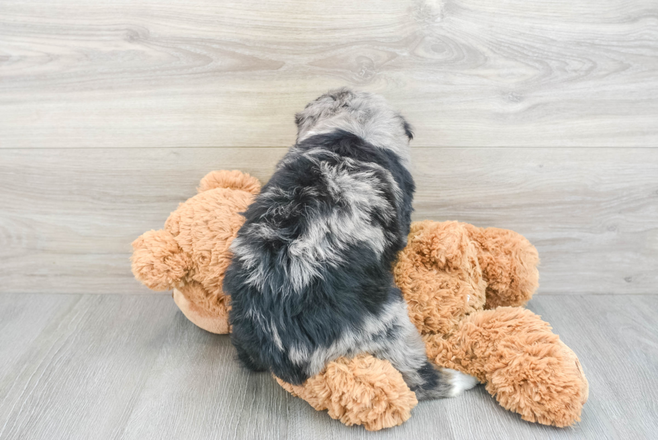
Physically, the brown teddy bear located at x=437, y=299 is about 45.4 cm in length.
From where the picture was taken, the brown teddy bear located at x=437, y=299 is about 56.1 cm away.
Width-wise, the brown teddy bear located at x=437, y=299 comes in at 20.8 cm.
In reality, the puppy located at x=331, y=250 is 14.3 cm wide.
